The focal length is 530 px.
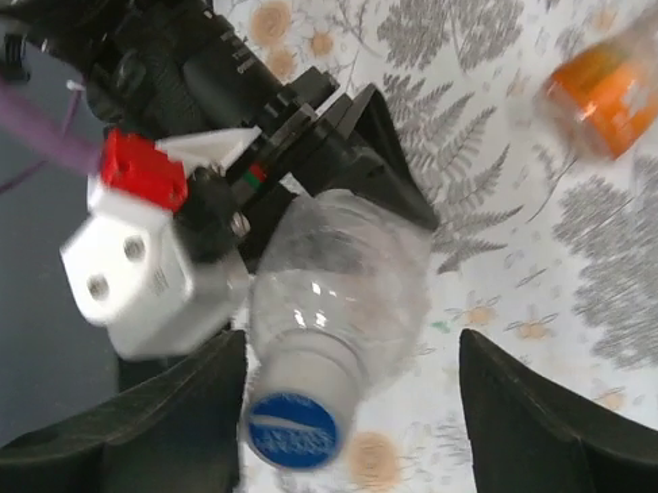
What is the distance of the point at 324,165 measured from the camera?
0.601ft

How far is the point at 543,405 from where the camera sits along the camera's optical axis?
0.088 metres

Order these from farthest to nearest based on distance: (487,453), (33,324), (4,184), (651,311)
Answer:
(4,184) → (33,324) → (651,311) → (487,453)

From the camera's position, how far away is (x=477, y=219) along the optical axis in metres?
0.358

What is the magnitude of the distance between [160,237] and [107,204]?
0.085 feet

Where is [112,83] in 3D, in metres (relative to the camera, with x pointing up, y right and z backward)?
(0.061, -0.080, -0.204)

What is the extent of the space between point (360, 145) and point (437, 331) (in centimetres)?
19.1

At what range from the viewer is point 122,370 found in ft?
1.554

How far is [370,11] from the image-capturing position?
416 millimetres

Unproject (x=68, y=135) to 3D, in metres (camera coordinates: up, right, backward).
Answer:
(0.024, -0.057, -0.121)

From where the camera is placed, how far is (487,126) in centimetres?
36.4

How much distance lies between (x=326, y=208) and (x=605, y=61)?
0.186 m

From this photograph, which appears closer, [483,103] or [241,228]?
[241,228]

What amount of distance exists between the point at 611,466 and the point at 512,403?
0.127ft

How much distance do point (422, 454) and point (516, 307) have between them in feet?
0.389

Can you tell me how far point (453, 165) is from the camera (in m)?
0.371

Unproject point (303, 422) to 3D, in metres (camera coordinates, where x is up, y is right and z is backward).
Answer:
(-0.044, -0.006, -0.132)

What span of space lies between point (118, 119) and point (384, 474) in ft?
0.924

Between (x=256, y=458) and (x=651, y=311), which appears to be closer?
(x=651, y=311)

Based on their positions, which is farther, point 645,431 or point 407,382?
point 407,382

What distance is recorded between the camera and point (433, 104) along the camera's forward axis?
38.3 centimetres

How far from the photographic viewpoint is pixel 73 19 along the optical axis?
7.36 inches

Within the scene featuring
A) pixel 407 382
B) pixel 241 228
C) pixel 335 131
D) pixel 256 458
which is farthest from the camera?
pixel 256 458
